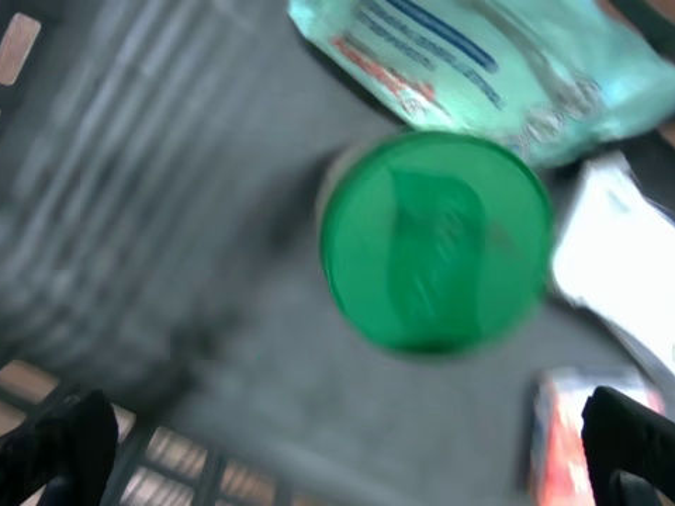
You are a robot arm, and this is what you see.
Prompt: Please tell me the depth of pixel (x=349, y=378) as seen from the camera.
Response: Somewhere near 22.4 centimeters.

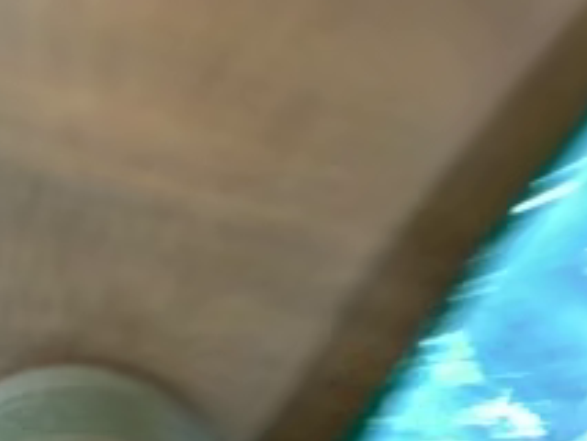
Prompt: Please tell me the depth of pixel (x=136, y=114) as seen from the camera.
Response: Somewhere near 18.7 centimeters.

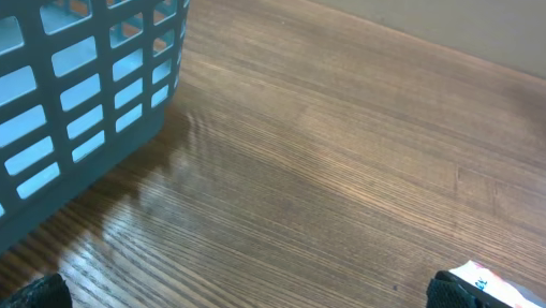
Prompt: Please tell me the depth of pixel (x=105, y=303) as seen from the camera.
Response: Somewhere near 20.3 centimeters.

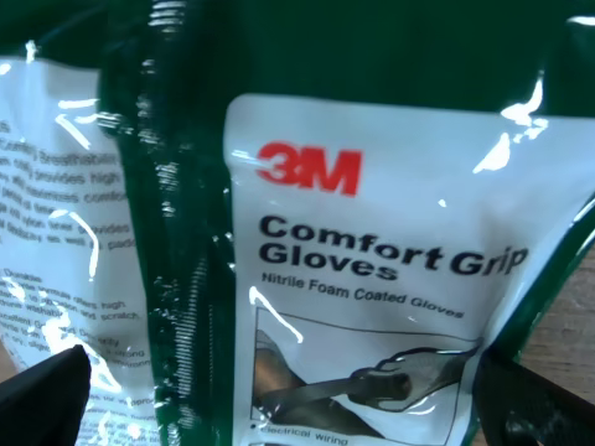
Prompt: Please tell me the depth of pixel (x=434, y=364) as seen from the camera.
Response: Somewhere near 8.7 centimeters.

